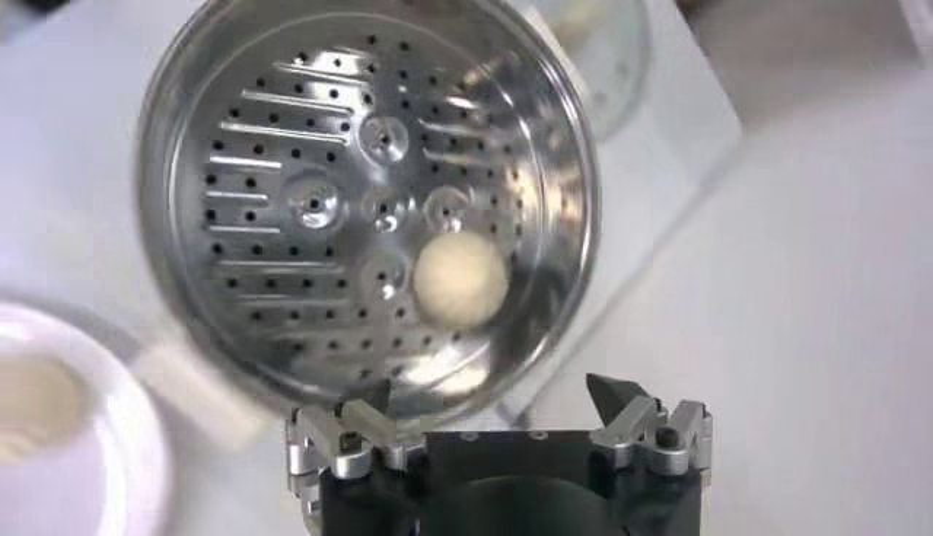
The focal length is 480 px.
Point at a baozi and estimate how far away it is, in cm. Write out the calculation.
Location: (461, 277)
Opposite edges: (444, 328), (476, 234)
Size in the image = √((476 − 444)² + (328 − 234)²) = 99 px
Physical size ≈ 7.7 cm
Depth = focal length × physical size ÷ size in the image = 480 × 7.7 ÷ 99 = 37.3 cm
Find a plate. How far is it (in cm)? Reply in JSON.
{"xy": [88, 450], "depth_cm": 40.9}
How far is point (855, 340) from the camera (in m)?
0.541
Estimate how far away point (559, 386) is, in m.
0.607
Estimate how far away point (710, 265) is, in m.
0.582
